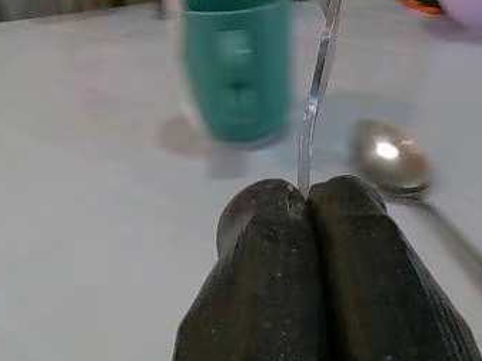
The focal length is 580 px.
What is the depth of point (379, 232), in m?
0.072
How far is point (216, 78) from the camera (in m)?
0.354
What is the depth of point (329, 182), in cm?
9.2
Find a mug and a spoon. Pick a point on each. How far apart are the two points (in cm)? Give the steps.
Mug: pixel (236, 26), depth ≈ 33.8 cm
Spoon: pixel (389, 156), depth ≈ 32.2 cm
Offset across the image ≈ 11.4 cm
Depth offset = 33.8 − 32.2 = 1.6 cm
Straight-line distance = √(offset across the image² + depth offset²) = √(11.4² + 1.6²) = 11.5 cm
